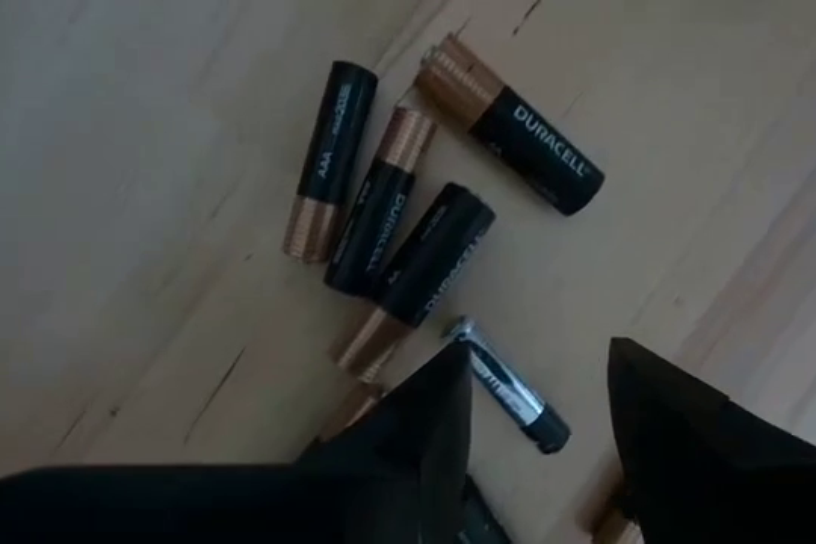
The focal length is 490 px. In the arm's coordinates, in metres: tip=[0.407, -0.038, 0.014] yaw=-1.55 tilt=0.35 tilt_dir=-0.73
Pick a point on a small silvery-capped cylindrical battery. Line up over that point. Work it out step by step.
Small silvery-capped cylindrical battery: at (543, 425)
Spot straight below the gripper: (504, 339)
Error right in the picture ≈ 0.010 m
Error up in the picture ≈ -0.020 m
Picture right, in the arm's axes = (cos(yaw), sin(yaw)) = (cos(-1.55), sin(-1.55)) = (0.021, -1.000)
Picture up, in the arm's axes = (-sin(yaw), cos(yaw)) = (1.000, 0.021)
Move = error right × picture right + error up × picture up = 0.010 × (0.021, -1.000) + (-0.020) × (1.000, 0.021) = (-0.020, -0.010) m
New position = tip + move = (0.407, -0.038) + (-0.020, -0.010) = (0.387, -0.048) m
Length of the move = √((-0.020)² + (-0.010)²) = 0.022 m
Lined up before moving (within 0.02 m)? 0.022 ≥ 0.02, so no
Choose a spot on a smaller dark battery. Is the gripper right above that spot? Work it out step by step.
Smaller dark battery: at (361, 247)
Spot straight below the gripper: (504, 339)
Error right in the picture ≈ -0.034 m
Error up in the picture ≈ 0.025 m
Picture right, in the arm's axes = (cos(yaw), sin(yaw)) = (cos(-1.55), sin(-1.55)) = (0.021, -1.000)
Picture up, in the arm's axes = (-sin(yaw), cos(yaw)) = (1.000, 0.021)
Move = error right × picture right + error up × picture up = -0.034 × (0.021, -1.000) + 0.025 × (1.000, 0.021) = (0.024, 0.035) m
New position = tip + move = (0.407, -0.038) + (0.024, 0.035) = (0.431, -0.003) m
Length of the move = √(0.024² + 0.035²) = 0.042 m
Lined up (within 0.02 m)? 0.042 ≥ 0.02, so no
